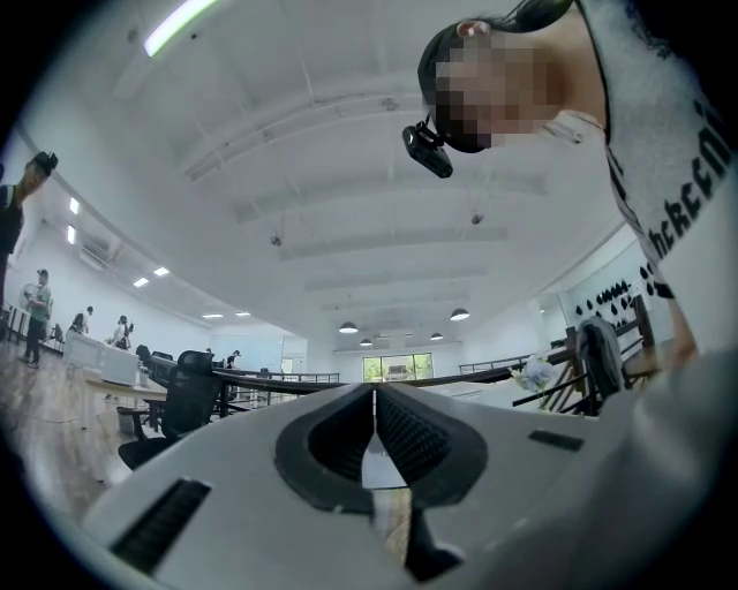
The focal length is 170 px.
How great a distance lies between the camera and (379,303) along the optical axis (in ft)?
18.86

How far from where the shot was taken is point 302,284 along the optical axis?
4993 millimetres

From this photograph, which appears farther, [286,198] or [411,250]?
[411,250]

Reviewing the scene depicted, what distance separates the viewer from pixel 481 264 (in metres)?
4.35

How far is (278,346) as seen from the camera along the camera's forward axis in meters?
5.08

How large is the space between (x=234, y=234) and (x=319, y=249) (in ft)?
5.90

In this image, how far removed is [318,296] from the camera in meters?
5.37

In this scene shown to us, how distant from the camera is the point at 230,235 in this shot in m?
2.64

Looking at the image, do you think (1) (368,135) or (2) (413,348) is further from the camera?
(2) (413,348)

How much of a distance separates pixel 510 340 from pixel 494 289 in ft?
5.24

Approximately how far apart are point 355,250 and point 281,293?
7.282ft

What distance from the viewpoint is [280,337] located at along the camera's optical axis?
522.3 cm

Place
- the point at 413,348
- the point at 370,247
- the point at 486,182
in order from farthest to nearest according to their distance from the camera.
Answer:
1. the point at 413,348
2. the point at 370,247
3. the point at 486,182

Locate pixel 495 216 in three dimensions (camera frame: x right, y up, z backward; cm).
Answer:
(244.7, 156.7, -282.2)

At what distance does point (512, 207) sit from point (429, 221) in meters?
1.68

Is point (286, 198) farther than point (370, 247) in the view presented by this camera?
No

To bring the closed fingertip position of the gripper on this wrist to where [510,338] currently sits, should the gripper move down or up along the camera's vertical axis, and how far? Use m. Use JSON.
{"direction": "down", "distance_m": 1.155}

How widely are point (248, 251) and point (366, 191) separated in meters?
2.65

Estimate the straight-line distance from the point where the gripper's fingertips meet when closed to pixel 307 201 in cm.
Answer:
308.6

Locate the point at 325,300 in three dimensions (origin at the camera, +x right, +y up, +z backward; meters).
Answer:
(-1.482, -0.158, -5.596)

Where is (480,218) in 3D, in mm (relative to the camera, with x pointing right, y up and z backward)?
(1568, 1109, -2136)

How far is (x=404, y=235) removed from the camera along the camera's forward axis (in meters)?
3.48

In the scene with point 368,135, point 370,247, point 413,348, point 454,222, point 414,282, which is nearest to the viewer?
point 368,135

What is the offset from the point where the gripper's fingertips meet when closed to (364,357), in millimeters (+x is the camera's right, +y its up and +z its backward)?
(-241, -2410, -6499)

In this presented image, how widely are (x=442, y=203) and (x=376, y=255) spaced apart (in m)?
1.84

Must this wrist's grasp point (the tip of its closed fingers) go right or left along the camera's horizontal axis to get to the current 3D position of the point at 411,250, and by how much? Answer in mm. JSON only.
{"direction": "right", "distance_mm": 914}

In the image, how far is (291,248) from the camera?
3680 mm
